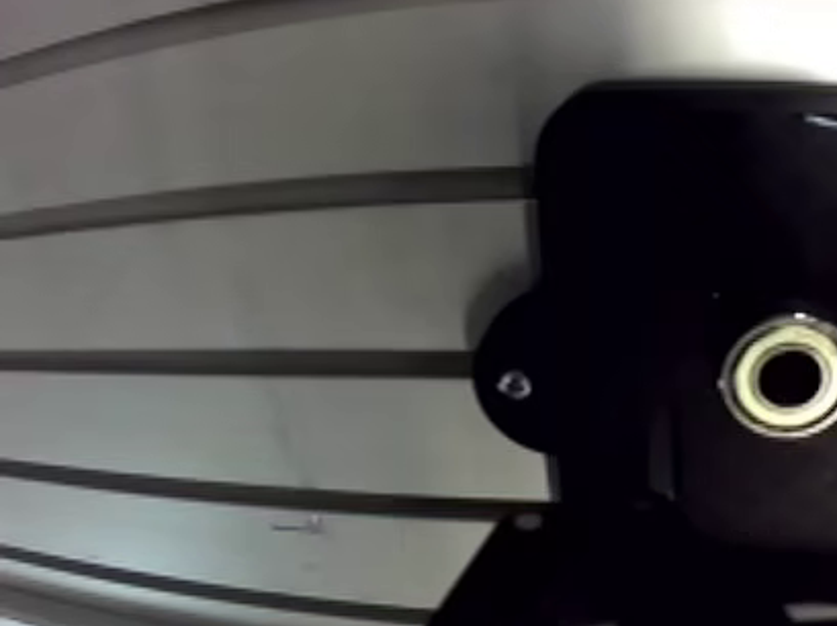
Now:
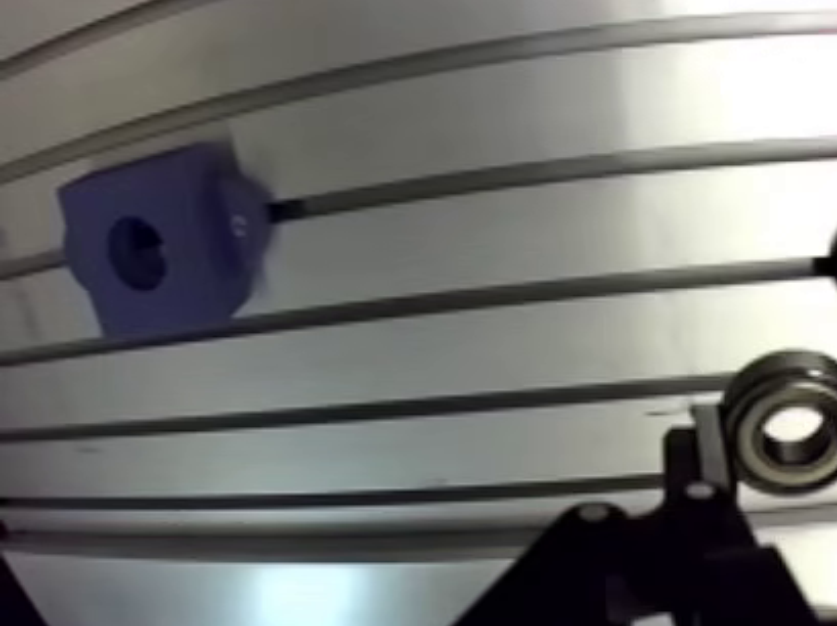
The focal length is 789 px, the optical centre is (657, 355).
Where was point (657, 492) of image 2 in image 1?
[307, 616]
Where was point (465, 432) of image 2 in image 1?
[98, 510]
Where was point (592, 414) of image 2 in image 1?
[212, 515]
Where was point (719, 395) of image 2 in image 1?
[350, 519]
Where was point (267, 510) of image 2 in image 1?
out of view
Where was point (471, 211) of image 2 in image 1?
[55, 255]
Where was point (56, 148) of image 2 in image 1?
out of view
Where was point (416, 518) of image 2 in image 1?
[82, 589]
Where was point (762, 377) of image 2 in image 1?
moved
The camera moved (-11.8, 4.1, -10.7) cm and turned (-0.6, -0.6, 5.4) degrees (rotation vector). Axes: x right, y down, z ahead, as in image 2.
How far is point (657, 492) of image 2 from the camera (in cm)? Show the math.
Match in image 1: (307, 616)
Lens distortion: too large to triangulate
Estimated depth ~ 37.0 cm
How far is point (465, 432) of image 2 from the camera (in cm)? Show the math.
Match in image 1: (98, 510)
Lens distortion: too large to triangulate
Estimated depth ~ 35.2 cm
